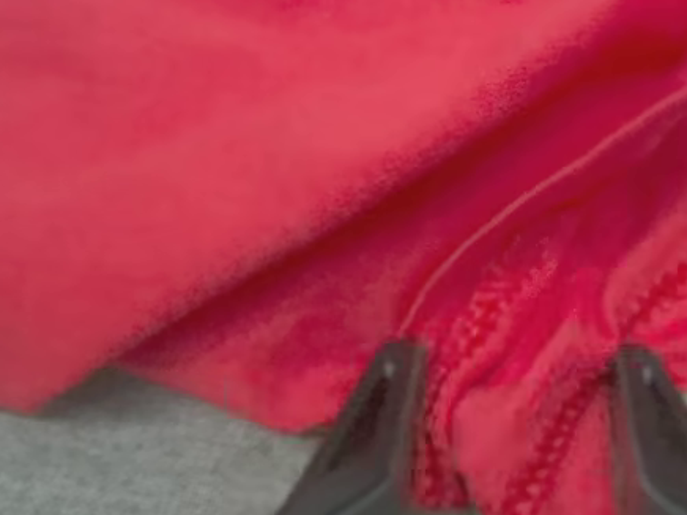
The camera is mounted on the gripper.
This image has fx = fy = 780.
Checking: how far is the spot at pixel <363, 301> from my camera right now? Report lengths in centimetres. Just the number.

10.6

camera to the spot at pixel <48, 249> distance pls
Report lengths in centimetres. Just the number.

10.9

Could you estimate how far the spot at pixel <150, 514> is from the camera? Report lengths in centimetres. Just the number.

10.0

